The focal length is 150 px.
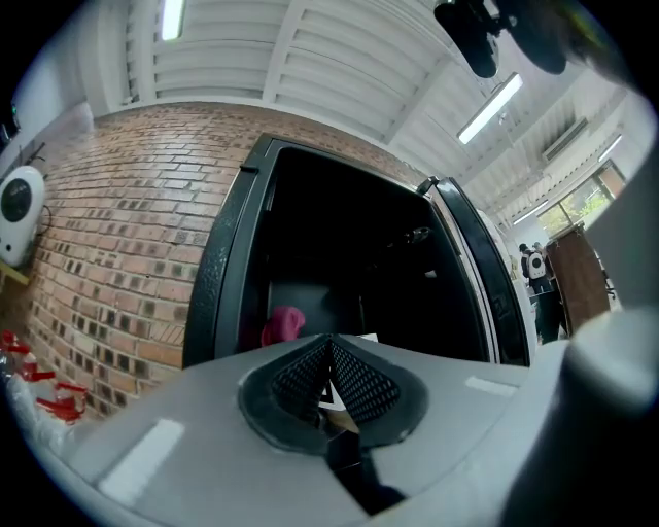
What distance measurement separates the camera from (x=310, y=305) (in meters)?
0.424

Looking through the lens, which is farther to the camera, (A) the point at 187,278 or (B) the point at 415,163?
(B) the point at 415,163

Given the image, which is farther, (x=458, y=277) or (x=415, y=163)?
(x=415, y=163)

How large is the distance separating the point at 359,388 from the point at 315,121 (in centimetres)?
172.6

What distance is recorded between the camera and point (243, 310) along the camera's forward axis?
0.093 m

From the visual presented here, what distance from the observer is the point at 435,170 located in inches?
81.19

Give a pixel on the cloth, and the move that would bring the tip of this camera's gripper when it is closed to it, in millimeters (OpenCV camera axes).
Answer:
(281,325), offset (-95, 66, 153)

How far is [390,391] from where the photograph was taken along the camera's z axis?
53 mm

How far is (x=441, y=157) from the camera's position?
1853 millimetres

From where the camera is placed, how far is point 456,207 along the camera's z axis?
247mm

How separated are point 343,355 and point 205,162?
90.6 cm

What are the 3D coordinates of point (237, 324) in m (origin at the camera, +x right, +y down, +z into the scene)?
(-0.056, 0.040, 0.083)

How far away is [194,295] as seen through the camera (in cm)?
7.8

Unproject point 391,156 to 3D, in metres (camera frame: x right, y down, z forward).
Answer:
(0.675, -1.123, 1.442)

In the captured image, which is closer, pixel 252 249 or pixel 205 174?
pixel 252 249

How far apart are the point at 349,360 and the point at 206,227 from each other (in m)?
0.586

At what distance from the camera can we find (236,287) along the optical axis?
92 millimetres

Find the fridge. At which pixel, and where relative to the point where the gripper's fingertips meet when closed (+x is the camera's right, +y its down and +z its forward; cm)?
(221, 268), offset (-8.1, -4.8, -1.7)

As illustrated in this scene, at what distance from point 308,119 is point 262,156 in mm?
1496
